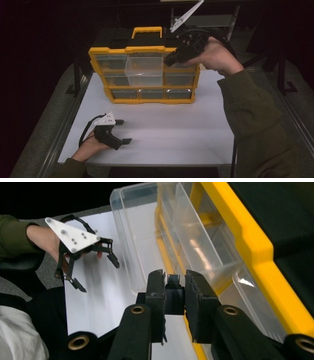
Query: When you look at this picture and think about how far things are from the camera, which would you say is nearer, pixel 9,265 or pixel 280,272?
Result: pixel 280,272
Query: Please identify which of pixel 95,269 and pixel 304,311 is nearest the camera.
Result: pixel 304,311
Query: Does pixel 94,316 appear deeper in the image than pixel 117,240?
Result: No.
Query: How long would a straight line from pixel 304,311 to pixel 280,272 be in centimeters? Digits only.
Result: 3.0
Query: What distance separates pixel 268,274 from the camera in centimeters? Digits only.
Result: 12.1
